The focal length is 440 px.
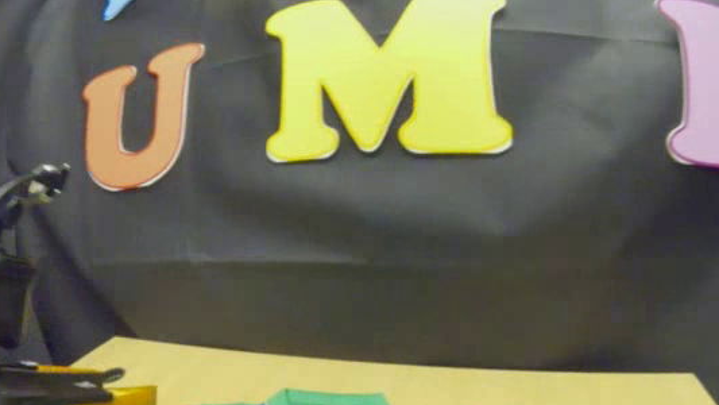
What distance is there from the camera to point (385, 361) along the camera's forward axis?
62.0 centimetres

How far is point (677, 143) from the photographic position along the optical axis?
0.463 meters

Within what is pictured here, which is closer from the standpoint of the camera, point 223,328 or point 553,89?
point 553,89

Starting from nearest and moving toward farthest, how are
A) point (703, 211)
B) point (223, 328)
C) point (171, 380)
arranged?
point (703, 211), point (171, 380), point (223, 328)

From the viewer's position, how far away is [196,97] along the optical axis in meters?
0.672

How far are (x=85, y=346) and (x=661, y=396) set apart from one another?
1109 millimetres

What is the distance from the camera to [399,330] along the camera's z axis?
0.603 m

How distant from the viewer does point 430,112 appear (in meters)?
0.570

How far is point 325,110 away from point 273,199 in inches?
6.49

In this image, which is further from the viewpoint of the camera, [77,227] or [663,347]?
[77,227]

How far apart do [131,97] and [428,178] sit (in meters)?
0.563

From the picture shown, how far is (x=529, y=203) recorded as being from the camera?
1.752 feet

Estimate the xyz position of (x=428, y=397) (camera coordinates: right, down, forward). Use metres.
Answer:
(0.089, 0.291, 0.512)

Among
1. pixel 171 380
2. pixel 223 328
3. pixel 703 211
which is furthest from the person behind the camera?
pixel 223 328

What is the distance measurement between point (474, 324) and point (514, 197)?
0.213 metres

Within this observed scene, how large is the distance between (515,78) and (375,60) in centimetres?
19.1

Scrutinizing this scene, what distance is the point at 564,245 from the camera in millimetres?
525

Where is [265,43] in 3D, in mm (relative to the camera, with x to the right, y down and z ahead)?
(-154, -297, 640)

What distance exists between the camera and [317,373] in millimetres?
600

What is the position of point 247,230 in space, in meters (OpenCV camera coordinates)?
(-0.171, 0.041, 0.651)

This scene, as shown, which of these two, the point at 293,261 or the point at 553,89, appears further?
the point at 293,261

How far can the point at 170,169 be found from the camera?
26.86 inches

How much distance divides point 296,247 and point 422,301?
20.5cm
